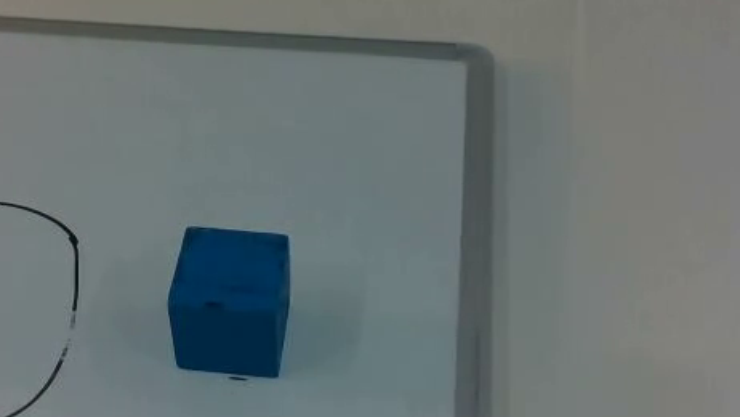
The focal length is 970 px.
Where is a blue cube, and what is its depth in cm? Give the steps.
Position in the image: (231, 279)
Edges: (222, 372), (235, 231)
Span in the image = sqrt((235 - 222)**2 + (372 - 231)**2) = 142 px
True span ~ 6.7 cm
Depth = focal length * true span / span in the image = 970 * 6.7 / 142 = 45.8 cm
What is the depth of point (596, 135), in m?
0.573
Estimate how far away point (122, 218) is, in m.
0.539
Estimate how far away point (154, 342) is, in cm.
48.2
